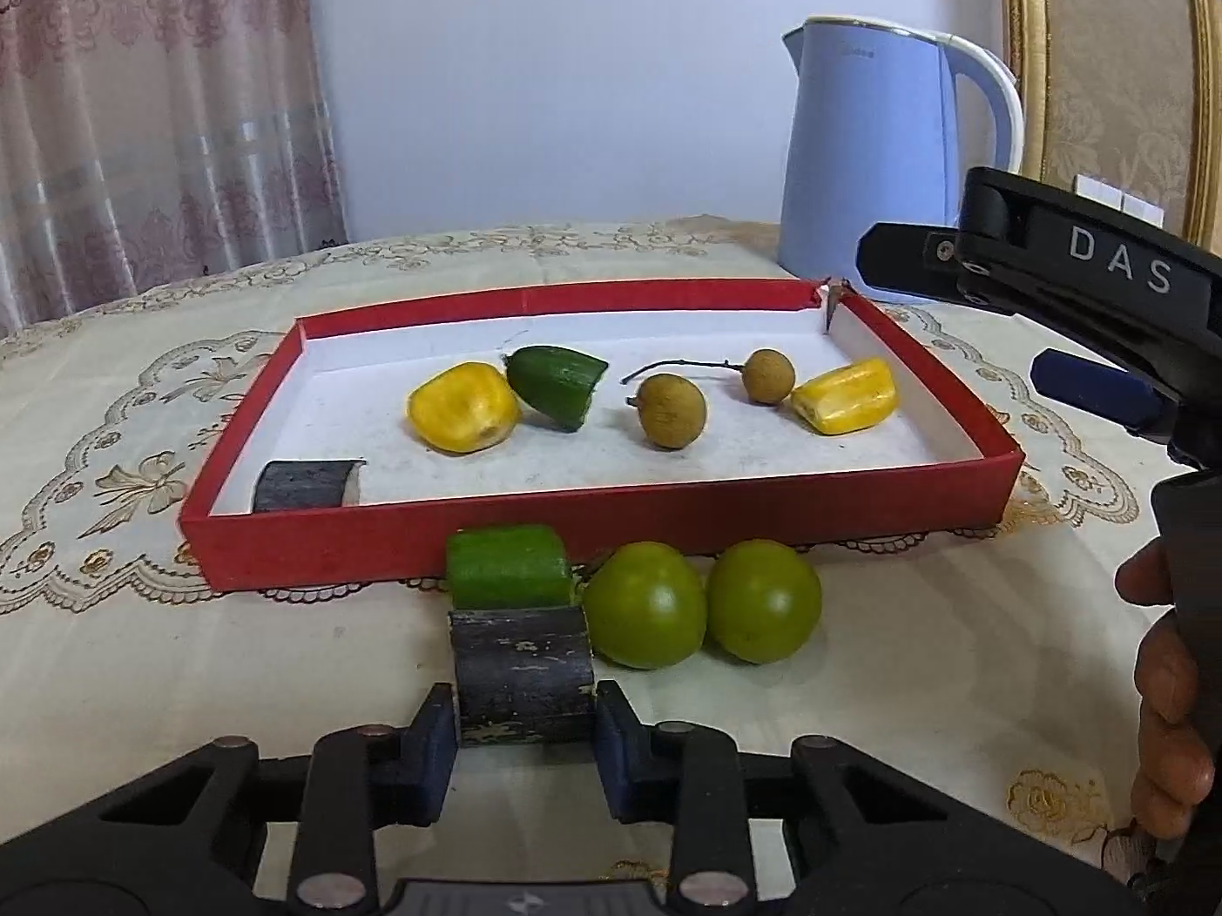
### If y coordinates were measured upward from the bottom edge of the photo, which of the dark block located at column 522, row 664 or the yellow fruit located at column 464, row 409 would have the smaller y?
the dark block

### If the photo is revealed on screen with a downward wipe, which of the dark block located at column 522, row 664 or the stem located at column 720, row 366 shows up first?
the stem

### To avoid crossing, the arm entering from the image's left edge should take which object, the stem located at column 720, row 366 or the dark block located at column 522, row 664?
the dark block

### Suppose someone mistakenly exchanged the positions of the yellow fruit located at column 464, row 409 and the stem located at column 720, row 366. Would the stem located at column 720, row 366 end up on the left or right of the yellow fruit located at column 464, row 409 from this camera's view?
left

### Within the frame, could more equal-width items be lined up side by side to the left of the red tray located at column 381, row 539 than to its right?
no

